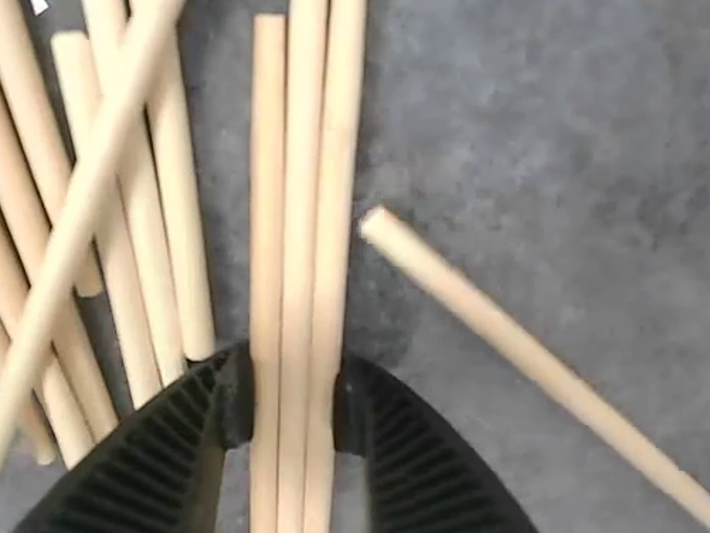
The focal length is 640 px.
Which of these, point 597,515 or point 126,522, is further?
point 597,515

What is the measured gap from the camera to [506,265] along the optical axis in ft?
0.366

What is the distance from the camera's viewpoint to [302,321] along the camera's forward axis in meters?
0.111

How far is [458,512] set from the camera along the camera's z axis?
88 millimetres

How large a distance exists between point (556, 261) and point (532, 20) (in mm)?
39

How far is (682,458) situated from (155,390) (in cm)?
10.3

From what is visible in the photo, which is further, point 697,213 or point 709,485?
point 709,485

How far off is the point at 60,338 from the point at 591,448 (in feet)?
0.334

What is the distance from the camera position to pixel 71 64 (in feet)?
0.294

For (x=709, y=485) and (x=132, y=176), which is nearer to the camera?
(x=132, y=176)

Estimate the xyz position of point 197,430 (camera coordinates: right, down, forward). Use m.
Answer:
(-0.024, 0.025, 0.098)

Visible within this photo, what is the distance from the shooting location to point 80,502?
0.085 meters

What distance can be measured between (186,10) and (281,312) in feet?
0.166

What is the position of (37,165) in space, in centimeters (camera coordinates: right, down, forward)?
(-4.9, -1.6, 9.6)

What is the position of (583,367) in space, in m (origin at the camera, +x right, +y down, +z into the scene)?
(0.041, 0.018, 0.122)

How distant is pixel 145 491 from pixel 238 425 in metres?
0.021

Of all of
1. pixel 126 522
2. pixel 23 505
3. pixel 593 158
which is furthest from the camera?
pixel 23 505

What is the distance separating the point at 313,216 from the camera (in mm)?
103

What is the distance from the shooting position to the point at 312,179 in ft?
0.329

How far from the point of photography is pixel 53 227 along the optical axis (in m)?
0.101

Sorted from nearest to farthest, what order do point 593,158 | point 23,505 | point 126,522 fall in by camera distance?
point 126,522 → point 593,158 → point 23,505

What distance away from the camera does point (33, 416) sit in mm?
115

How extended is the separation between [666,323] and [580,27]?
0.180ft
